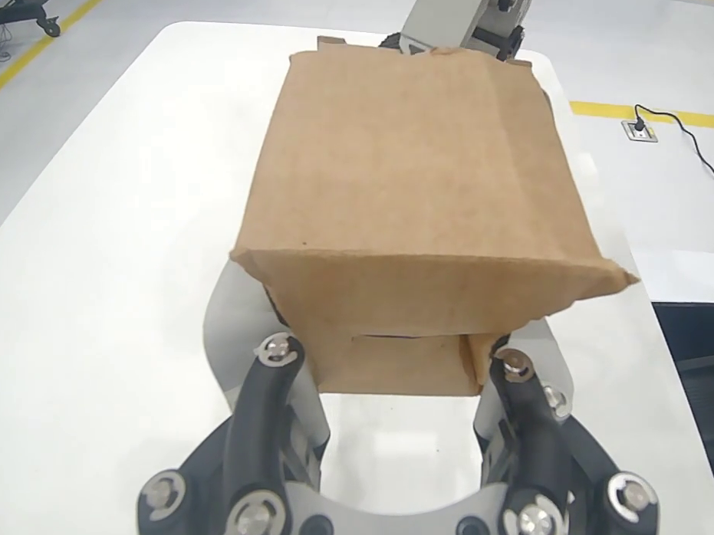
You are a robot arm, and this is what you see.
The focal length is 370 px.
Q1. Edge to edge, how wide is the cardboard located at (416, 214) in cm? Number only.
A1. 8.6

